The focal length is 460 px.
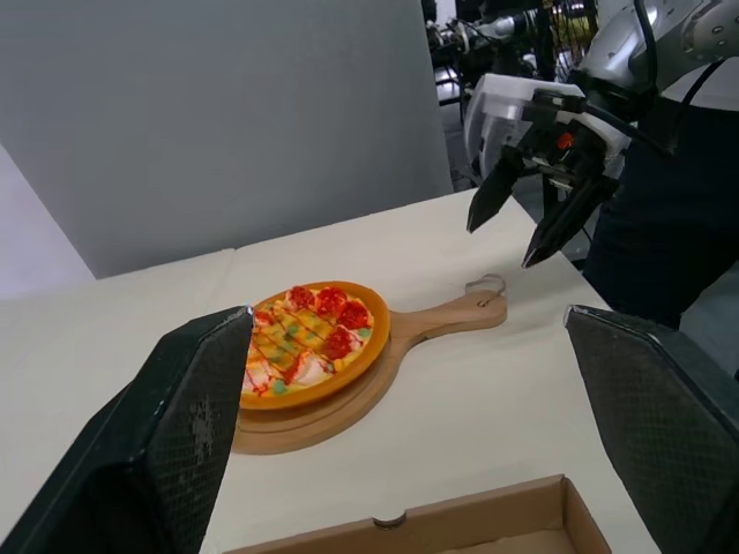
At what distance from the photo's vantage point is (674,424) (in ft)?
0.22

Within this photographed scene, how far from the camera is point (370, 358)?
0.36 m

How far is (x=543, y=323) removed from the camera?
37.2cm

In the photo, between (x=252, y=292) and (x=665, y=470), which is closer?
(x=665, y=470)

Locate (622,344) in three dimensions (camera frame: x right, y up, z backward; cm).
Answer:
(4.4, -1.2, -7.9)

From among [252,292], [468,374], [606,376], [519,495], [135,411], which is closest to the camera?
[135,411]

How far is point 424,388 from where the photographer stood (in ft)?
1.14

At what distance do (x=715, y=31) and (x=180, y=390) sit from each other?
0.36m

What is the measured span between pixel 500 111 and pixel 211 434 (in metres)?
0.30

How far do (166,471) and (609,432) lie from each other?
0.255 feet

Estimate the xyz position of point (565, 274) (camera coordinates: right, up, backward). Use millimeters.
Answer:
(176, 0, -415)

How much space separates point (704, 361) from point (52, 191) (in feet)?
2.98

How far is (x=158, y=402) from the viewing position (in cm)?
6.2

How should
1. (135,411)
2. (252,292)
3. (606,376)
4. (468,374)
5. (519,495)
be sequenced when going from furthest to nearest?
(252,292) → (468,374) → (519,495) → (606,376) → (135,411)

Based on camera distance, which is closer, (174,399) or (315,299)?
(174,399)

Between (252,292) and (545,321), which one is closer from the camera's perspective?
(545,321)

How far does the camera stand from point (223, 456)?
82 mm

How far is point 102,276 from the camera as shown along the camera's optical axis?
0.81 m

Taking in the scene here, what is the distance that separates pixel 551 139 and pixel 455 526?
259 mm

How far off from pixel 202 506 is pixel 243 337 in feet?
0.11

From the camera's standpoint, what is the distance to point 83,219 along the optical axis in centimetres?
76.6

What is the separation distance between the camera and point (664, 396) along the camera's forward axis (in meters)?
0.07

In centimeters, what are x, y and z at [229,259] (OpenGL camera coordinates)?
(-20.7, 2.2, -65.0)
